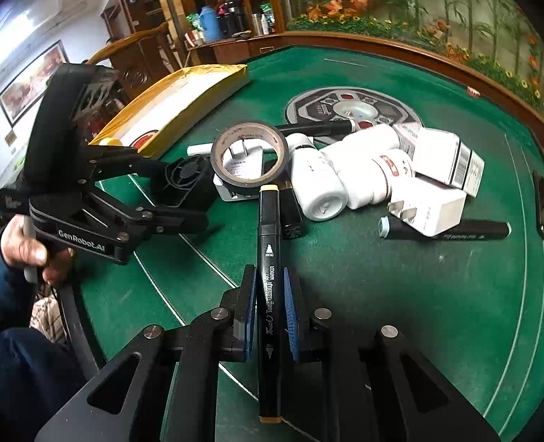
Q1. what is distance of the point @ column 250, row 154 to the camera
In centimetres, please. Just the number.
A1. 19.2

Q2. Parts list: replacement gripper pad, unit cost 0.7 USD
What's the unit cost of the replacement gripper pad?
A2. 0.7 USD

Q3. For this image, determine the depth of pixel column 417, row 341. In centimetres, please. Just the number.
A3. 11.1

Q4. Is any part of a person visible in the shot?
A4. Yes, at the left edge.

Q5. Is the black art marker @ column 269, row 257 in front of pixel column 364, row 278, as seen from the camera?
A5. Yes

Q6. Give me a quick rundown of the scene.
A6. A green tabletop with a wooden edge holds a cluster of mostly white and black items, including a ring and some bottle-like pieces. A long dark stick lies near the middle, and a black mechanical gripper reaches in from the left. Part of a person is visible at the left edge, with plants in the background.

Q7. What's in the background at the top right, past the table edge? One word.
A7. Plants

Q8. How far back is pixel column 338, row 62 relative to pixel column 137, row 144, as seen by the camera, in centimetres? Just the number.
A8. 16.7

